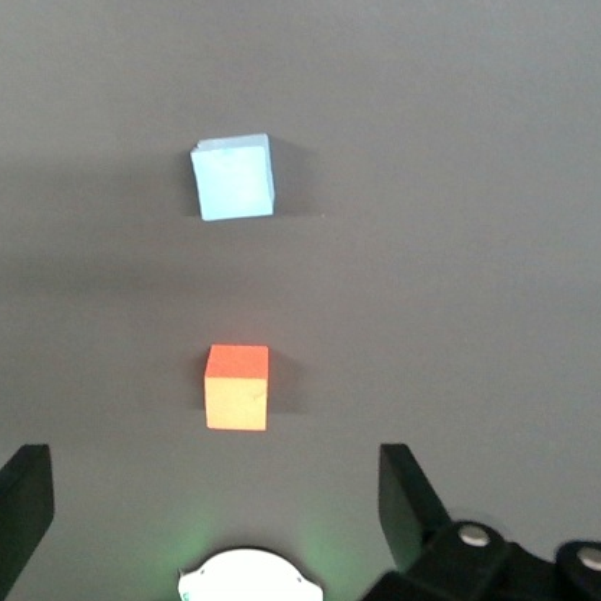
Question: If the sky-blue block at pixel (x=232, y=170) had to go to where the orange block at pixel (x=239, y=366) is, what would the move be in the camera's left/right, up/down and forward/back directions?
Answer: Right by 0.6cm, down by 18.2cm, forward by 9.9cm

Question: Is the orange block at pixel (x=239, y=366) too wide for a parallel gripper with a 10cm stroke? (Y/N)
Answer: N

